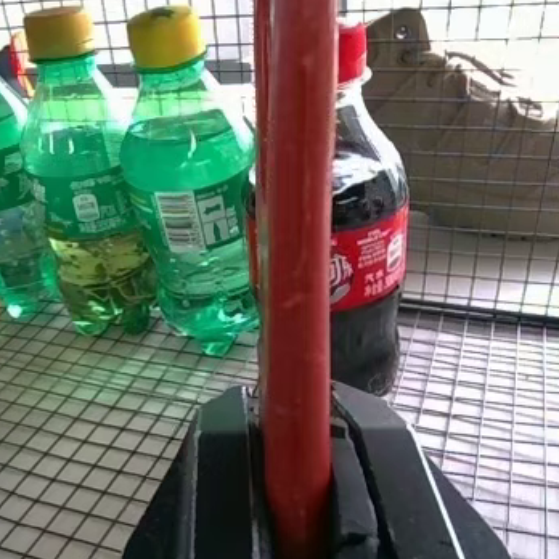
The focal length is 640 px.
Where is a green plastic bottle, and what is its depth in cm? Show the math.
Position in the image: (188, 146)
Endpoints: (183, 6), (192, 335)
Size in pixels = sqrt((192 - 183)^2 + (335 - 6)^2) = 329 px
True size: about 14.6 cm
Distance = focal length * true size / size in pixels = 640 * 14.6 / 329 = 28.4 cm
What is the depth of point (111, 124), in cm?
29.6
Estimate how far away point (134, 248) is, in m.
0.321
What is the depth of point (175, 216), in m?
0.277
